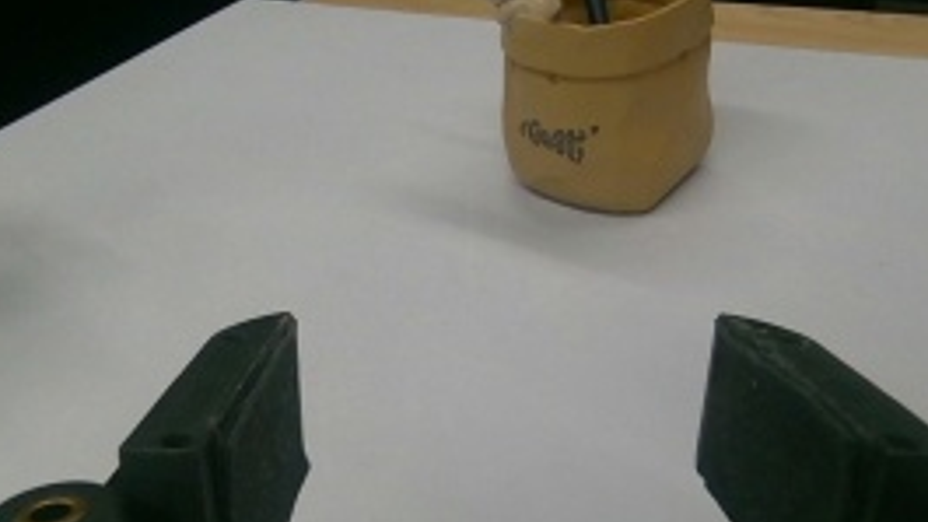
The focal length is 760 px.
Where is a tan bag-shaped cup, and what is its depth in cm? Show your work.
Pixel: (607, 106)
Edges: (506, 84), (705, 84)
Span in pixels = 705 - 506 = 199 px
Actual span ≈ 7.4 cm
Distance = focal length × actual span / span in pixels = 760 × 7.4 / 199 = 28.3 cm
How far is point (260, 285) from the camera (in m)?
0.326
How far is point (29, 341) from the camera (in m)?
0.331
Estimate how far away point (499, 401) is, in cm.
24.8
